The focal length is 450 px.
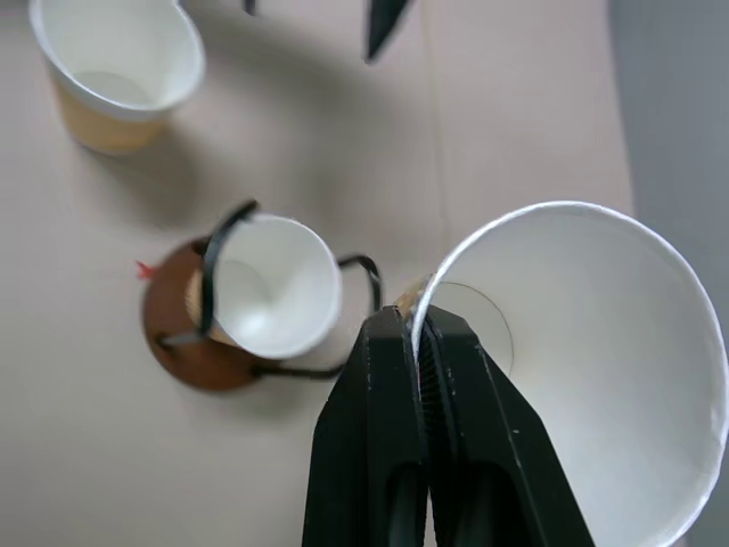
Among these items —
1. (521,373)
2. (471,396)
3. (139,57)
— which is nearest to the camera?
(471,396)

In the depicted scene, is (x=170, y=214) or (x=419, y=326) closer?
(x=419, y=326)

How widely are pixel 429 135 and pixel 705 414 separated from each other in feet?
1.33

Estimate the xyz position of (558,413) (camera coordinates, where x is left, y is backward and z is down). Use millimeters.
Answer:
(-57, -127, 39)

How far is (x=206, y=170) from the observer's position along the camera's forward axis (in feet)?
1.04

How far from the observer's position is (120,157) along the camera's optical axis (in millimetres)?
287

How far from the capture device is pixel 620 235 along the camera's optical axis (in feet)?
0.29

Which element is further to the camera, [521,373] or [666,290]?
[521,373]

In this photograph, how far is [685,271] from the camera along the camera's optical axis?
0.286 ft

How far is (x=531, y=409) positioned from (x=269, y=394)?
27.5 centimetres

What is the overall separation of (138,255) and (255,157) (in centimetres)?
11.3

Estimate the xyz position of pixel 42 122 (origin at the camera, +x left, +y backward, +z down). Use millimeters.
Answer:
(189, -266, -91)

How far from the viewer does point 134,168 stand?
29.1 cm

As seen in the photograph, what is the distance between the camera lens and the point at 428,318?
8.2 centimetres

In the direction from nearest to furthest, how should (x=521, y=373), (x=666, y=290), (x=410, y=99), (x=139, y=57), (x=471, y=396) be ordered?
(x=471, y=396) < (x=666, y=290) < (x=521, y=373) < (x=139, y=57) < (x=410, y=99)

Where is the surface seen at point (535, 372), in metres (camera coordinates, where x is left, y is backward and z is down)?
(-0.057, -0.144, 0.031)

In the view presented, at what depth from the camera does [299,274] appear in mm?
274

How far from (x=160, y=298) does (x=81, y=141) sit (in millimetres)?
106

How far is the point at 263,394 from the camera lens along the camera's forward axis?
0.32m

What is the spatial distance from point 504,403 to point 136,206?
0.28 m

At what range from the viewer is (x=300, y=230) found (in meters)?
0.25

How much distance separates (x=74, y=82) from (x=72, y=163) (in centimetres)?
8.2

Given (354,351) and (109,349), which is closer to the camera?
(354,351)
